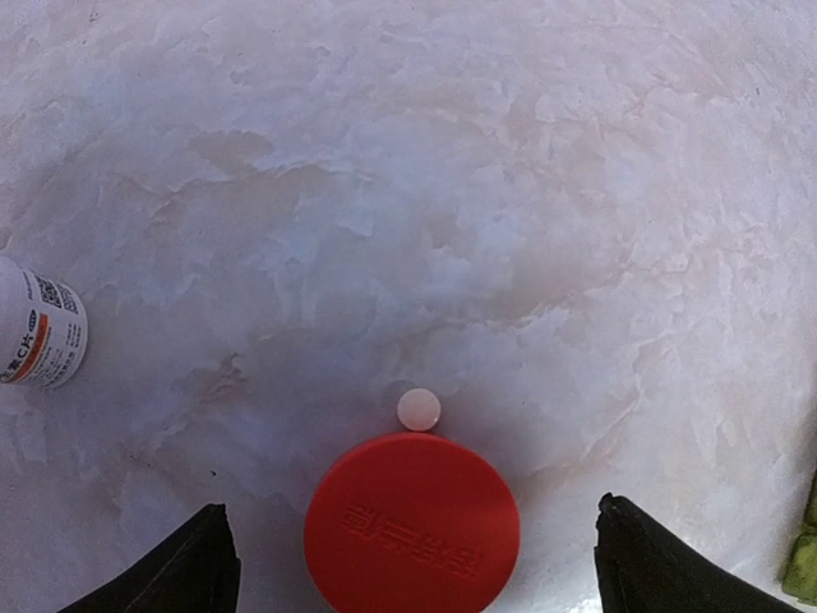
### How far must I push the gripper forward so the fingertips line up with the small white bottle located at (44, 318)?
approximately 1.8 cm

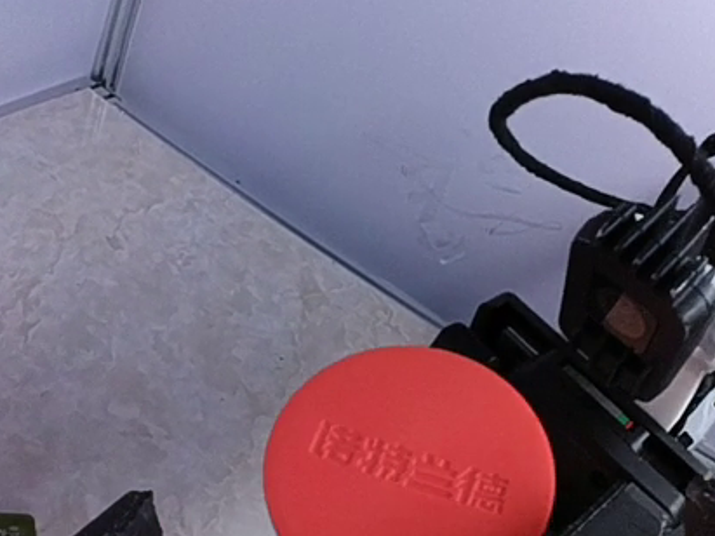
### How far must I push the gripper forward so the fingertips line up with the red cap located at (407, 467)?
approximately 0.9 cm

